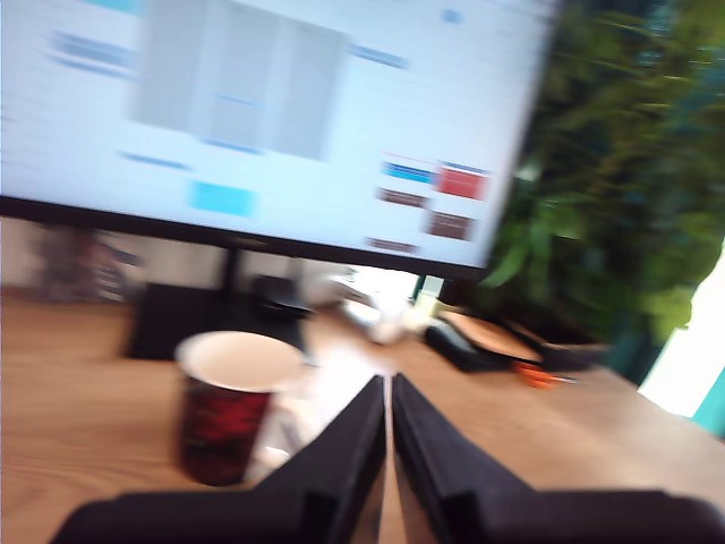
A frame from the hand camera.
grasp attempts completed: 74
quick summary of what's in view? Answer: A blurry view of a wooden desk with a red and white cup in front of a lit monitor, green foliage on the right, and dark gripper fingers at the bottom.
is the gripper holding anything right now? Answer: No, there's nothing between the gripper fingers.
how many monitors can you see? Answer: One monitor.
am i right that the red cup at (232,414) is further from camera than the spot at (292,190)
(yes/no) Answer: No
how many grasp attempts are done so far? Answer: 74 grasp attempts.
